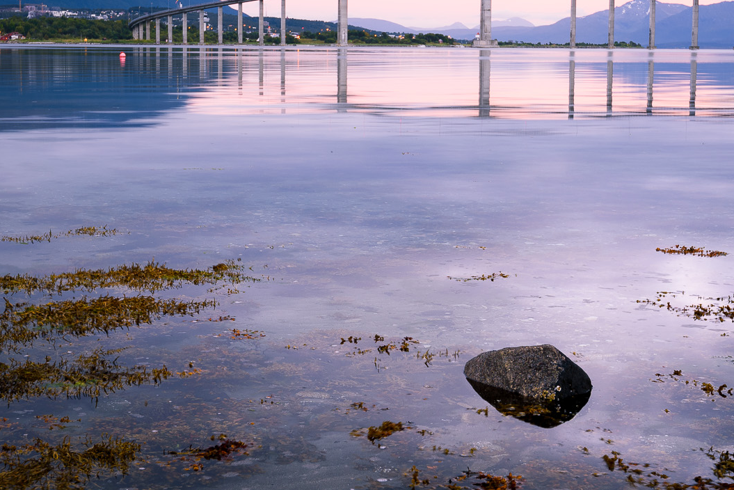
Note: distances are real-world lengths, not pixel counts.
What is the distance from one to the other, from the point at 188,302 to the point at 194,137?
76.5 feet

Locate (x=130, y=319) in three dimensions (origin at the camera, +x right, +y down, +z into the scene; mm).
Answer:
(-3040, 952, 12578)

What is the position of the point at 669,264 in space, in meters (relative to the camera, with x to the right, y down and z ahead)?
(4.88, 0.30, 15.60)

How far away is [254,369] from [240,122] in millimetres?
32842

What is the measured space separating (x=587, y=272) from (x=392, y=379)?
5.65m

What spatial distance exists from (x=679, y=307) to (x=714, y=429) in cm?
411

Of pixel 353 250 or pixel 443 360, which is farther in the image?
pixel 353 250

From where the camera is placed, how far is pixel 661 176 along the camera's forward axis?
26.1m

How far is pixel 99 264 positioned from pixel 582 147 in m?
21.5

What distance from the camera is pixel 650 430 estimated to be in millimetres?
9240

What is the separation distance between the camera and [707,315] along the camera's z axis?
12.8m

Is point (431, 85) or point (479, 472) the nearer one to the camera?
point (479, 472)

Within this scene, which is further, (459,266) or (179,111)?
(179,111)

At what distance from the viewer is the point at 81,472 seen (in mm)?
8278

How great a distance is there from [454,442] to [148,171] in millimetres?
18870

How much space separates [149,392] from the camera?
10.1 meters

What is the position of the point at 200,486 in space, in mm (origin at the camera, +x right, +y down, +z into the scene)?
(-1359, 1970, 8084)

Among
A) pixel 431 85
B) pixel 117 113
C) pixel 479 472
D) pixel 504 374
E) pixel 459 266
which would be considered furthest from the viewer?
pixel 431 85

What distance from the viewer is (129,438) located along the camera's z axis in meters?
9.01

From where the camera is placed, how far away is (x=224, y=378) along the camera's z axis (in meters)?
10.5

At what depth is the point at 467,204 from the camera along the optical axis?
2135 cm

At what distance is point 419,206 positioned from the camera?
21086 millimetres

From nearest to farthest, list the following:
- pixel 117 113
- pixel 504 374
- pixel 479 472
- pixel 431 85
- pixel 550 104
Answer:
pixel 479 472 < pixel 504 374 < pixel 117 113 < pixel 550 104 < pixel 431 85
